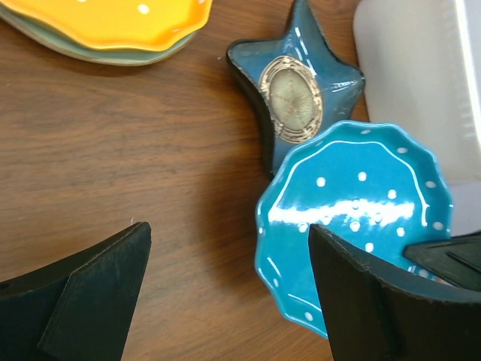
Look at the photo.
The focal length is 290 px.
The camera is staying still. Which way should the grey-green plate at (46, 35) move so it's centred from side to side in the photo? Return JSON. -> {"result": "right"}
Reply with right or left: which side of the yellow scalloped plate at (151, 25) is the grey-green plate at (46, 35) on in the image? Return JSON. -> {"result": "left"}
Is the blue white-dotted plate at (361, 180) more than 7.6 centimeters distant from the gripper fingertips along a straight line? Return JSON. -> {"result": true}
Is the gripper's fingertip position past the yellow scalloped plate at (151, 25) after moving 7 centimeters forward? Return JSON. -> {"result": false}
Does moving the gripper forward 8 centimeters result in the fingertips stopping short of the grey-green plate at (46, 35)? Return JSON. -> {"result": true}
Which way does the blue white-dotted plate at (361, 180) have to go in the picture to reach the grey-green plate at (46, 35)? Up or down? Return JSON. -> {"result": "up"}
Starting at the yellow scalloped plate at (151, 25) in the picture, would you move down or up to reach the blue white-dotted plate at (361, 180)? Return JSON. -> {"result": "down"}
